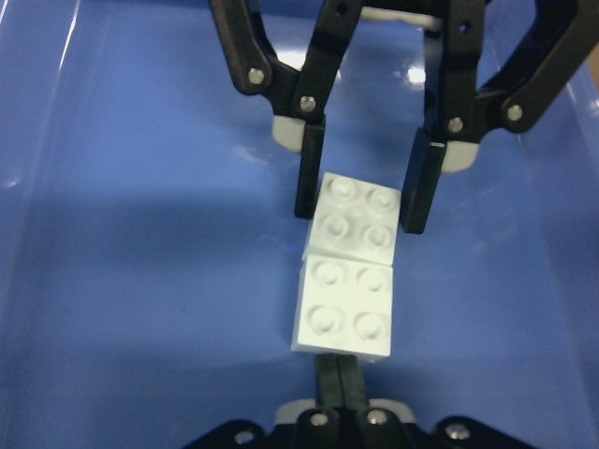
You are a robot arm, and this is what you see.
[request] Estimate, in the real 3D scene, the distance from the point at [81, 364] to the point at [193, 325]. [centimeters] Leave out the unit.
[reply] 3.8
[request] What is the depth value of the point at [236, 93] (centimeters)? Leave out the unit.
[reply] 20.2
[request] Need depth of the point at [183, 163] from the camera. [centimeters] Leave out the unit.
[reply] 18.3
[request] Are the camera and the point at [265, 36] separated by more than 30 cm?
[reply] no
